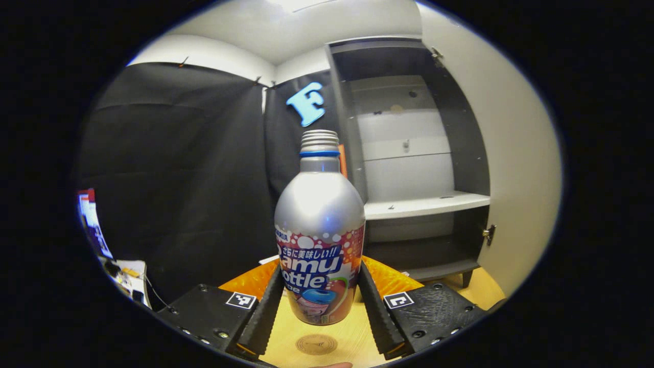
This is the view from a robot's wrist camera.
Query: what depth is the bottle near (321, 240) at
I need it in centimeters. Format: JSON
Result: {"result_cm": 8.5}
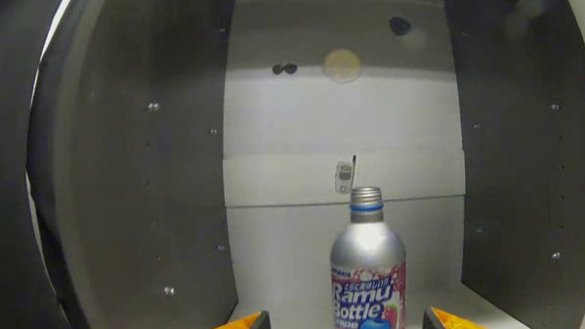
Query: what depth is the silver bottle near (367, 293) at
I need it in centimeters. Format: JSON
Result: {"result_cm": 21.2}
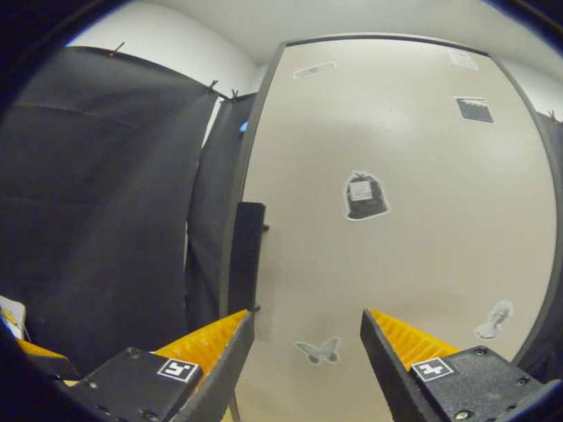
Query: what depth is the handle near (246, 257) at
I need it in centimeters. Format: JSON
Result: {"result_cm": 19.8}
